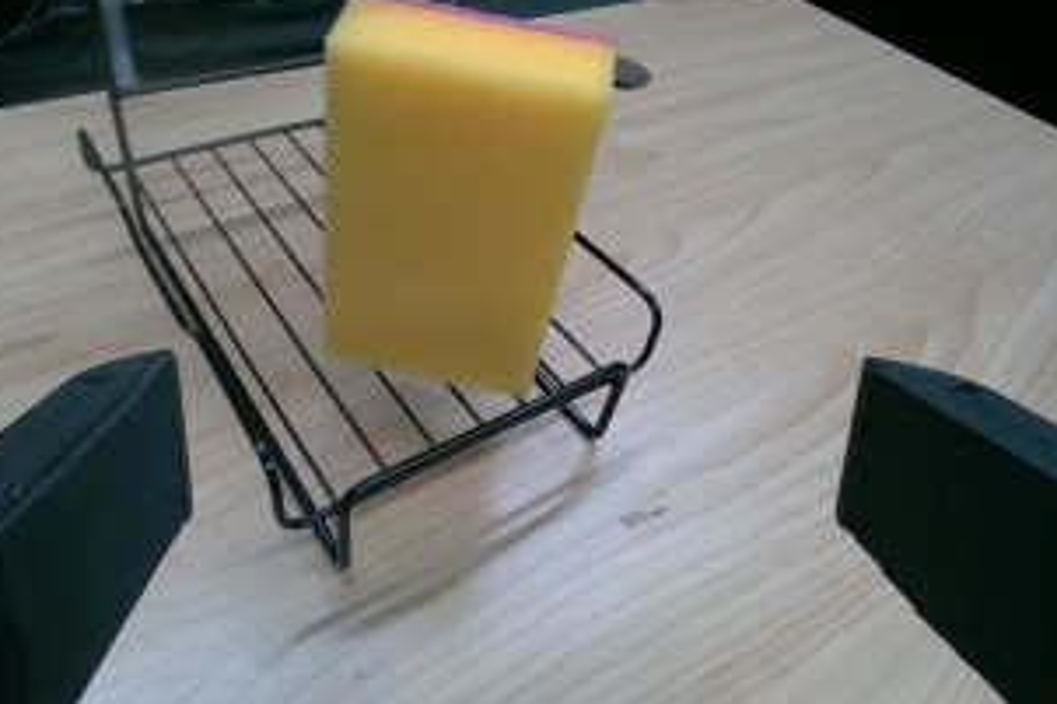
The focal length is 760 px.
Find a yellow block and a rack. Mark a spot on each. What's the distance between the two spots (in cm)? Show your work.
Yellow block: at (470, 92), depth ≈ 18.1 cm
Rack: at (348, 422), depth ≈ 28.1 cm
Difference in the image plane ≈ 9.8 cm
Depth difference = 28.1 - 18.1 = 10.0 cm
Distance = √(difference in the image plane² + depth difference²) = √(9.8² + 10.0²) = 14.0 cm
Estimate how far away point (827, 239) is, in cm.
39.5
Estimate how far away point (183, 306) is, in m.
0.312
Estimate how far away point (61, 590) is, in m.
0.067
